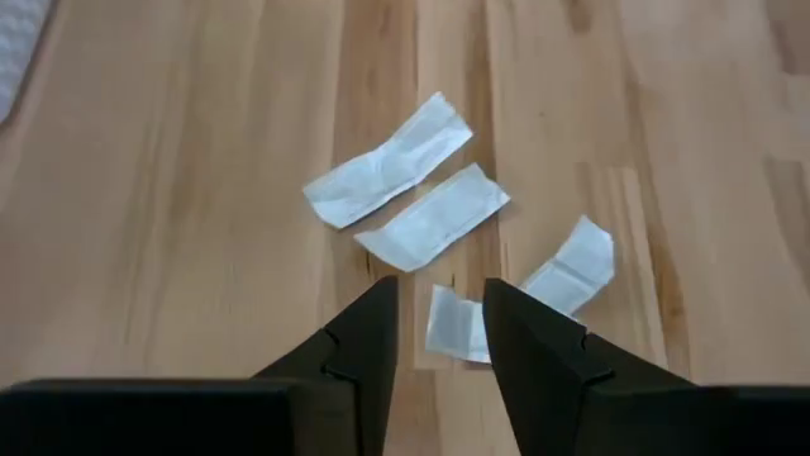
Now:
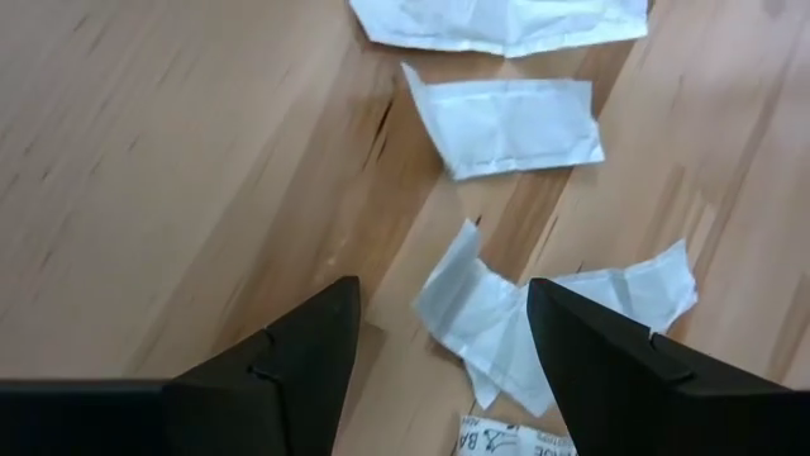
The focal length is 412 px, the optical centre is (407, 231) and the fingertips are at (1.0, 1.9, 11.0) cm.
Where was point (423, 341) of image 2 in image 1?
[459, 364]
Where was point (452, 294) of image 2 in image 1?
[459, 328]
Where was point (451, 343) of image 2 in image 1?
[476, 357]
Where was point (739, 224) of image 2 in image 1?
[663, 163]
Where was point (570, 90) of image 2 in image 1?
[465, 175]
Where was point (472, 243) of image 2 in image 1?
[448, 295]
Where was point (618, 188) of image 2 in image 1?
[540, 204]
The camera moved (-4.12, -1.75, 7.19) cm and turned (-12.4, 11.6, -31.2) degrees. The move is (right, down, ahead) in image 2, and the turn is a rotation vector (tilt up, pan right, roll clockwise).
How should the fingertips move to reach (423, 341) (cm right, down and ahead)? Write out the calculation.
Match in image 1: (459, 364)
Lens distortion: small
With the camera's turn undone = (459, 364) rotated by (12.4, -11.6, 31.2) degrees = (328, 261)
Parallax in x = 328 - 423 = -95 px
Pixels from centre = 328 - 407 = -79 px
Depth = (focal length · move right - pixels from centre · move ahead) / parallax = (412 · (-4.12) - (-79) · 7.19) / (-95) = (-1697.44 - (-568.01)) / (-95) = -1129.43 / (-95) = 11.9 cm
Right of the camera = (x - centre x) · depth / focal length = (423 - 407) · 11.9 / 412 = 0.5 cm
Down from the camera = (y - centre y) · depth / focal length = (341 - 231) · 11.9 / 412 = 3.2 cm
From the fingertips = (right, down, depth) - fingertips = (0.5, 3.2, 11.9) - (1.0, 1.9, 11.0) = (-0.5, 1.3, 0.9) cm
Between the fingers? maybe
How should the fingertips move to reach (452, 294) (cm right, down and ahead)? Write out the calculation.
Match in image 1: (459, 328)
Lens distortion: small
With the camera's turn undone = (459, 328) rotated by (12.4, -11.6, 31.2) degrees = (346, 232)
Parallax in x = 346 - 452 = -106 px
Pixels from centre = 346 - 407 = -61 px
Depth = (focal length · move right - pixels from centre · move ahead) / parallax = (412 · (-4.12) - (-61) · 7.19) / (-106) = (-1697.44 - (-438.59)) / (-106) = -1258.85 / (-106) = 11.9 cm
Right of the camera = (x - centre x) · depth / focal length = (452 - 407) · 11.9 / 412 = 1.3 cm
Down from the camera = (y - centre y) · depth / focal length = (294 - 231) · 11.9 / 412 = 1.8 cm
From the fingertips = (right, down, depth) - fingertips = (1.3, 1.8, 11.9) - (1.0, 1.9, 11.0) = (0.3, -0.1, 0.9) cm
Between the fingers? maybe
